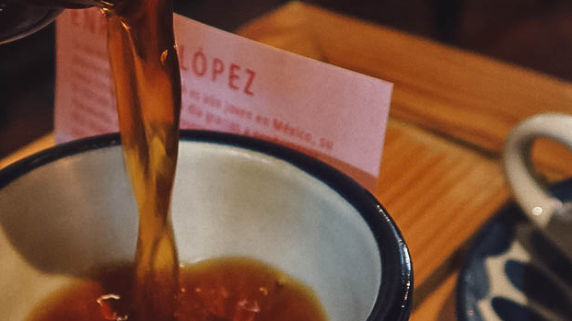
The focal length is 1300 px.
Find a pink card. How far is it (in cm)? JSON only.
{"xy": [233, 93], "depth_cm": 30.4}
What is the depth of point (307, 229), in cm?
27.0
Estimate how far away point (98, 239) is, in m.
0.293
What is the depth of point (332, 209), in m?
0.261
